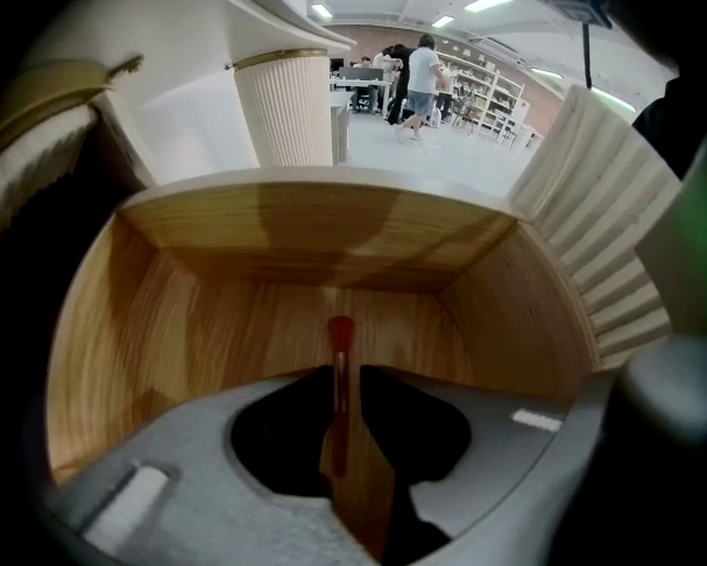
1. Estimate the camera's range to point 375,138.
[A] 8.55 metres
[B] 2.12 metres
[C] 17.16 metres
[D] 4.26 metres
[B]
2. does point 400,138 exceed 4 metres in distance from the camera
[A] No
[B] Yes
[A]
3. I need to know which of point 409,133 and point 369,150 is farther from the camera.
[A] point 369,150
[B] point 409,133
[B]
